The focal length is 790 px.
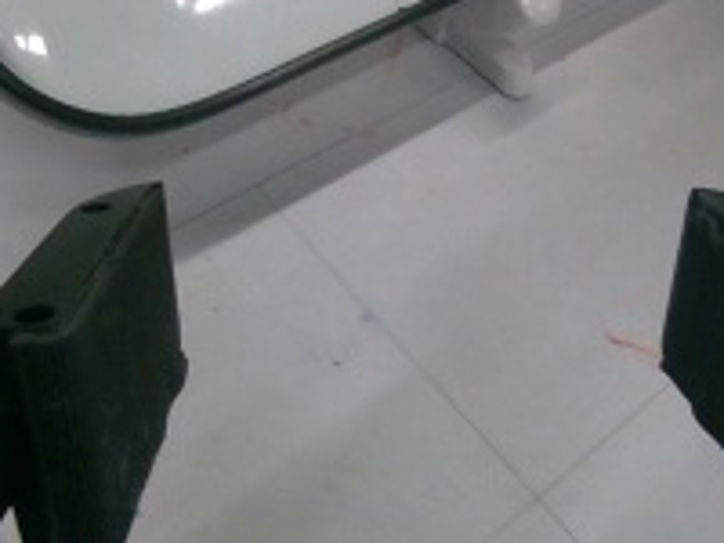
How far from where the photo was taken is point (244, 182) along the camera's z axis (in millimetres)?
183

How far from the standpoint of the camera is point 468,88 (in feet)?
0.680

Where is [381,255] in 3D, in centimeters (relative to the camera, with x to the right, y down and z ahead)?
(0.4, -0.3, 17.4)

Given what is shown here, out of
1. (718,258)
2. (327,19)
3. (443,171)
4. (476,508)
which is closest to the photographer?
(718,258)

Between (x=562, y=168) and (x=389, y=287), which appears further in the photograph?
(x=562, y=168)

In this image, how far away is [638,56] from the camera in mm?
221

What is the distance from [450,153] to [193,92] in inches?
2.66

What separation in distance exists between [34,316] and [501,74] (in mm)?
150

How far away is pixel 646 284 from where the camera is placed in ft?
0.576

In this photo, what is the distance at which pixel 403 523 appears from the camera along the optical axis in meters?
0.140

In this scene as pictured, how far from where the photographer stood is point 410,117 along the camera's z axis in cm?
19.9

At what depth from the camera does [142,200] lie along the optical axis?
104mm

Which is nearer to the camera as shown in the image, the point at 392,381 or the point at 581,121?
the point at 392,381

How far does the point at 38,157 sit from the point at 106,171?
1.6 cm

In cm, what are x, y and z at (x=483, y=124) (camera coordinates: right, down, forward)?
(3.1, -3.7, 20.0)

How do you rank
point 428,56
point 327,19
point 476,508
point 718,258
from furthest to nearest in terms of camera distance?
point 428,56 → point 327,19 → point 476,508 → point 718,258

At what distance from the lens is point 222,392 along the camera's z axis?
15.2 centimetres

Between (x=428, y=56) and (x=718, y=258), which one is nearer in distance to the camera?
(x=718, y=258)

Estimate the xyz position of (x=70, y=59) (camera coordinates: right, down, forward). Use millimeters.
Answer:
(-51, -37, 142)

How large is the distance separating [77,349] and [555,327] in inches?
4.44

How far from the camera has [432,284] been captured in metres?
0.171

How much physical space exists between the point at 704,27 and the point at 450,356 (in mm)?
140

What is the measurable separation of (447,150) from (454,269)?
0.118 ft
